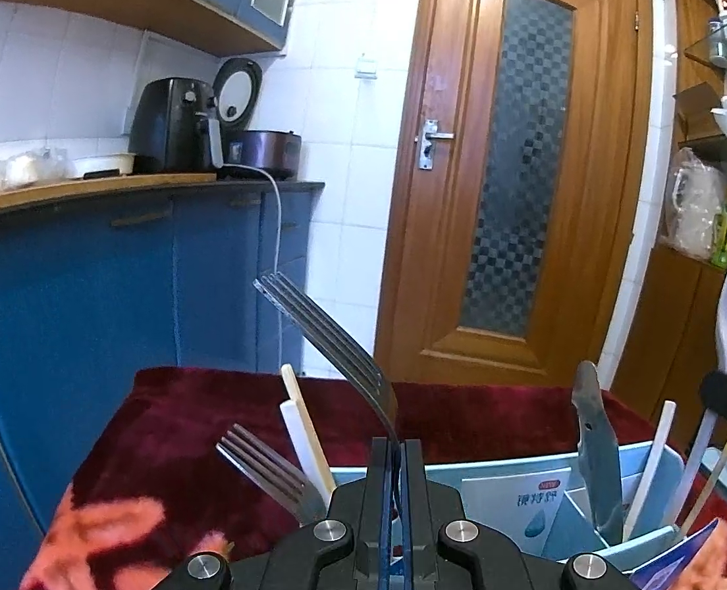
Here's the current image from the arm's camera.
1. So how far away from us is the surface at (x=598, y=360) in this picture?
Roughly 1339 millimetres.
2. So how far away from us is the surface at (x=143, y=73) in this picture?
Roughly 1052 millimetres.
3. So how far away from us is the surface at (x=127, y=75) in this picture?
Roughly 991 millimetres.
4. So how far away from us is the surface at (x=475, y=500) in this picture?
Roughly 163 millimetres.
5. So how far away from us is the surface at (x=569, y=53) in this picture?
Roughly 1114 millimetres.
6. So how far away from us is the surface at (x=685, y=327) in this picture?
Roughly 807 millimetres.
